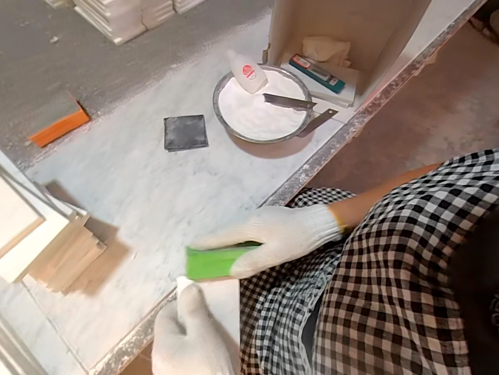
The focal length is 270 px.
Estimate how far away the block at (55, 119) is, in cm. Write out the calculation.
Opposite edges: (28, 138), (82, 107)
Real span ≈ 11.0 cm
Span in the image = sqrt((82 - 28)^2 + (138 - 107)^2) = 62 px
Distance = focal length * real span / span in the image = 270 * 11.0 / 62 = 47.9 cm
